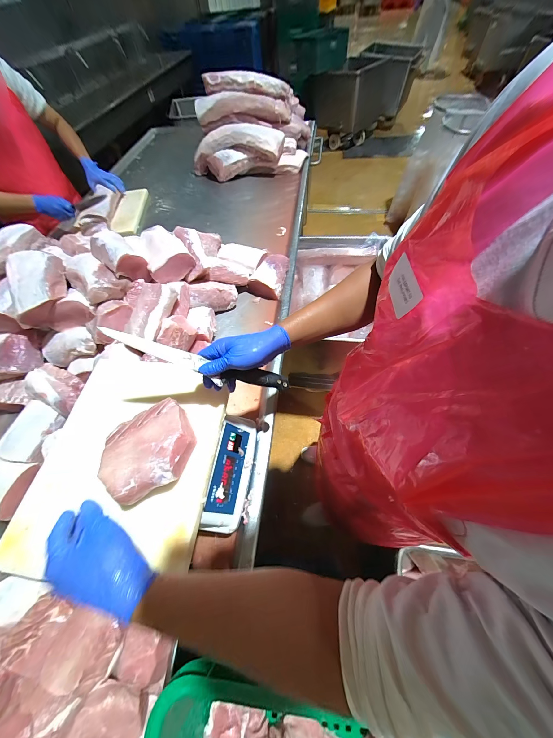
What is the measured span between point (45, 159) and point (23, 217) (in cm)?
26.3

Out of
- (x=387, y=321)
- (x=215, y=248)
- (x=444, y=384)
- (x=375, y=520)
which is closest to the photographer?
(x=444, y=384)

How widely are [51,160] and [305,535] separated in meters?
2.443

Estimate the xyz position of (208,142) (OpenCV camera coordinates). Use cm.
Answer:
(-32.3, -108.4, 117.4)

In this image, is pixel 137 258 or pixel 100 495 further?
pixel 137 258

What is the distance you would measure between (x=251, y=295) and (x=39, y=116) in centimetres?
117.3

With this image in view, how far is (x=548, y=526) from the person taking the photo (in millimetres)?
116

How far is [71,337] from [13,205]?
791mm

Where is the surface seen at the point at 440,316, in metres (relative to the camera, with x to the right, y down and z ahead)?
(0.126, -0.041, 0.190)

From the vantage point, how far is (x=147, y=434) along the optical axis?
39.1 cm

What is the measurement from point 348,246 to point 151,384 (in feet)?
3.805

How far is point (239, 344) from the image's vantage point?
1.270 ft

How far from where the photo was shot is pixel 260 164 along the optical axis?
4.100 feet

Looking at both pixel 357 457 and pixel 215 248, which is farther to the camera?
pixel 215 248

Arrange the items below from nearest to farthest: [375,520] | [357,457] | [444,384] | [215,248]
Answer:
1. [444,384]
2. [357,457]
3. [375,520]
4. [215,248]

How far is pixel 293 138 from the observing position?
1255 millimetres

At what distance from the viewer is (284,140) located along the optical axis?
1.200 meters

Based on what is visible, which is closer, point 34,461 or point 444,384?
point 444,384

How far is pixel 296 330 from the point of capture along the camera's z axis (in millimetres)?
406

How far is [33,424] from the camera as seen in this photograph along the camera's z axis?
0.623 meters

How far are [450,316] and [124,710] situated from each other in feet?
2.753

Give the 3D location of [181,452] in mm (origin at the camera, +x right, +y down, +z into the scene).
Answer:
(-149, 131, 384)

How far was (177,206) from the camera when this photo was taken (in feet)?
4.074
